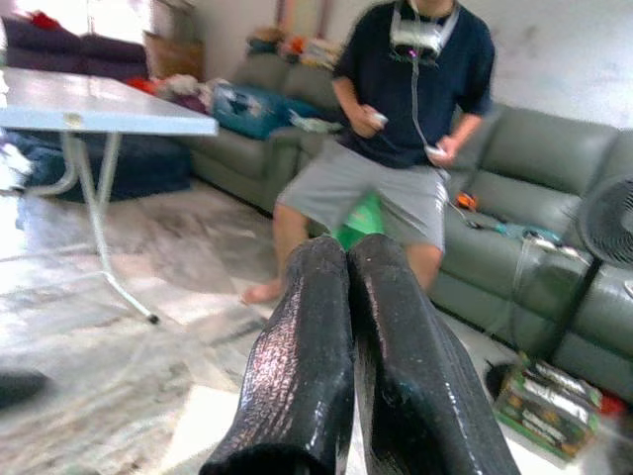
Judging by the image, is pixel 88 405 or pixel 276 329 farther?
pixel 88 405

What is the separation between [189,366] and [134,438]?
254 mm

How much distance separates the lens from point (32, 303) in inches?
50.86

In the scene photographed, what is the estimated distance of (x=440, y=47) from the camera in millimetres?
1209

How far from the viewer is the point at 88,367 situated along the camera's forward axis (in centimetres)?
111.1

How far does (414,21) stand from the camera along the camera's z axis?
3.919 feet

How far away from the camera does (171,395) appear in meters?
1.075

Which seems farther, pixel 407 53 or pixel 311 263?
pixel 407 53

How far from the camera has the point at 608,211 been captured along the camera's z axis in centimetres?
102.1

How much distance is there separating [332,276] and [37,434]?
3.808 feet

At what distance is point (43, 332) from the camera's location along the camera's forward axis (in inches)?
46.98

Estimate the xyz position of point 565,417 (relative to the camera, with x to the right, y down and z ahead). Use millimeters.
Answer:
(661, 491, 1067)

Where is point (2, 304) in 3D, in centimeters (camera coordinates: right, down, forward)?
(-99.4, 22.5, 126.1)

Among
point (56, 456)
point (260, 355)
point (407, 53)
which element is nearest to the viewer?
point (260, 355)

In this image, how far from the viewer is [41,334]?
1183 mm

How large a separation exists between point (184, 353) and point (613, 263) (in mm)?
1222

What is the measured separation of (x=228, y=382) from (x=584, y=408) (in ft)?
3.225

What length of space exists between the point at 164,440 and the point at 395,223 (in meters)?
0.884

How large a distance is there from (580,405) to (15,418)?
1.443m

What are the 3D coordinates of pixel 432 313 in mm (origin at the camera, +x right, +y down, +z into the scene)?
(21, 14, 72)

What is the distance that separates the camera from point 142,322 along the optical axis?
1.318 meters

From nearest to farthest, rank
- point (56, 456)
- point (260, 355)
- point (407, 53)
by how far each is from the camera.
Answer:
1. point (260, 355)
2. point (56, 456)
3. point (407, 53)
